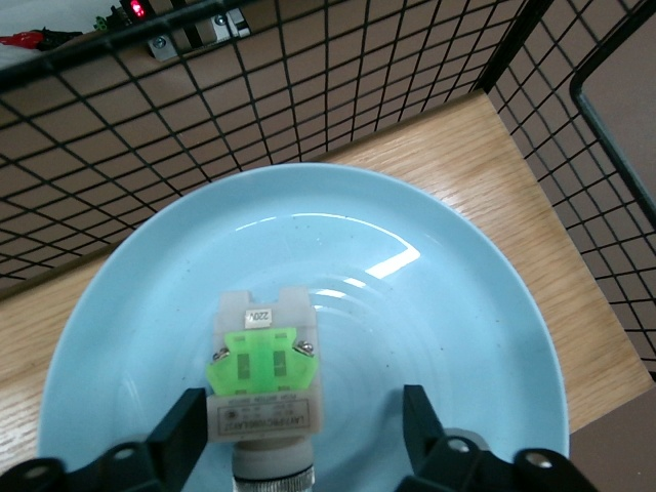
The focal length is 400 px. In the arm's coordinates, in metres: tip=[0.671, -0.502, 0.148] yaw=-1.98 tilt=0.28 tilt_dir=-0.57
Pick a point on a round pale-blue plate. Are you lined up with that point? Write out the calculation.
Round pale-blue plate: pixel (429, 296)
Spot straight below the gripper: (306, 400)
Error right in the image ≈ 0.052 m
Error up in the image ≈ 0.042 m
Image right, in the arm's axes = (cos(yaw), sin(yaw)) = (cos(-1.98), sin(-1.98)) = (-0.398, -0.917)
Image up, in the arm's axes = (-sin(yaw), cos(yaw)) = (0.917, -0.398)
Move = error right × image right + error up × image up = 0.052 × (-0.398, -0.917) + 0.042 × (0.917, -0.398) = (0.018, -0.064) m
Goal = tip + move = (0.671, -0.502) + (0.018, -0.064) = (0.689, -0.566) m
Distance to move = √(0.018² + (-0.064)²) = 0.066 m
Lined up (within 0.02 m)? 0.066 ≥ 0.02, so no
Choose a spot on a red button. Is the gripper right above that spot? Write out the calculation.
Red button: pixel (262, 369)
Spot straight below the gripper: (306, 400)
Error right in the image ≈ -0.014 m
Error up in the image ≈ 0.017 m
Image right, in the arm's axes = (cos(yaw), sin(yaw)) = (cos(-1.98), sin(-1.98)) = (-0.398, -0.917)
Image up, in the arm's axes = (-sin(yaw), cos(yaw)) = (0.917, -0.398)
Move = error right × image right + error up × image up = -0.014 × (-0.398, -0.917) + 0.017 × (0.917, -0.398) = (0.021, 0.006) m
Goal = tip + move = (0.671, -0.502) + (0.021, 0.006) = (0.692, -0.496) m
Distance to move = √(0.021² + 0.006²) = 0.022 m
Lined up (within 0.02 m)? 0.022 ≥ 0.02, so no
